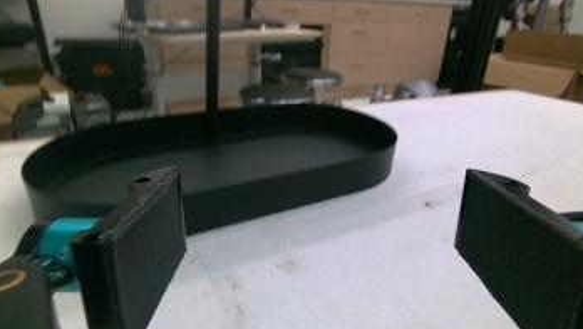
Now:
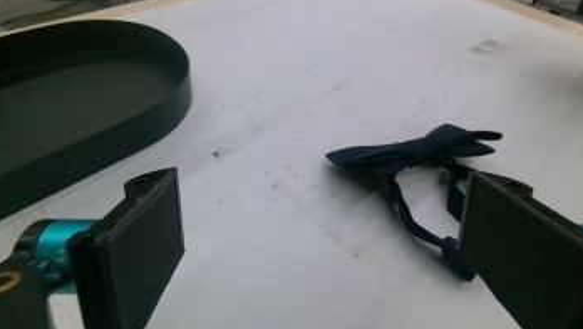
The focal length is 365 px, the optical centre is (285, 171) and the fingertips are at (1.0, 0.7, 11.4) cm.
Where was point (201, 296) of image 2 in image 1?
[452, 309]
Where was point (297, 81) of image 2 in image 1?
[488, 163]
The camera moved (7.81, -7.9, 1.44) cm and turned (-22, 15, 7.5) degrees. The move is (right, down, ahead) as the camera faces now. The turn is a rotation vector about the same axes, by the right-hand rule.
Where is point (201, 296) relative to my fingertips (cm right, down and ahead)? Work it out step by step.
Same point in image 1: (452, 309)
Lens distortion: small
With the camera's turn undone = (452, 309) rotated by (22, -15, -7.5) degrees = (346, 144)
Parallax in y = 144 − 296 = -152 px
Pixels from centre = 144 − 171 = -27 px
Depth = (focal length × move down − pixels from centre × move ahead) / parallax = (365 × (-7.9) − (-27) × 1.44) / (-152) = (-2883.5 − (-38.88)) / (-152) = -2844.62 / (-152) = 18.7 cm
Right of the camera = (x − centre x) × depth / focal length = (201 − 285) × 18.7 / 365 = -4.3 cm
Down from the camera = (y − centre y) × depth / focal length = (296 − 171) × 18.7 / 365 = 6.4 cm
Offset = (right, down, depth) − fingertips = (-4.3, 6.4, 18.7) − (1.0, 0.7, 11.4) = (-5.3, 5.7, 7.3) cm
Between the fingers? no
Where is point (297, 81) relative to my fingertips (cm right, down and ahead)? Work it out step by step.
Same point in image 1: (488, 163)
Lens distortion: small
With the camera's turn undone = (488, 163) rotated by (22, -15, -7.5) degrees = (377, 1)
Parallax in x = 377 − 297 = 80 px
Pixels from centre = 377 − 285 = 92 px
Depth = (focal length × move right − pixels from centre × move ahead) / parallax = (365 × 7.81 − 92 × 1.44) / 80 = (2850.65 − 132.48) / 80 = 2718.17 / 80 = 34.0 cm
Right of the camera = (x − centre x) × depth / focal length = (297 − 285) × 34.0 / 365 = 1.1 cm
Down from the camera = (y − centre y) × depth / focal length = (81 − 171) × 34.0 / 365 = -8.4 cm
Offset = (right, down, depth) − fingertips = (1.1, -8.4, 34.0) − (1.0, 0.7, 11.4) = (0.1, -9.1, 22.6) cm
Between the fingers? no
